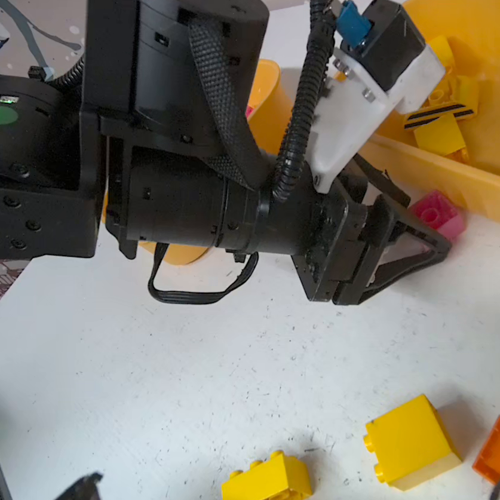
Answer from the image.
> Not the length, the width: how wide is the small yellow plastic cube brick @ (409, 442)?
I'd say 1.6 inches.
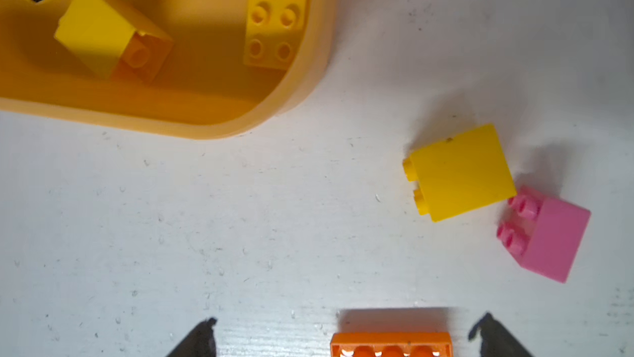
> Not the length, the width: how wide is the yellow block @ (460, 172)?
I'd say 1.6 inches.
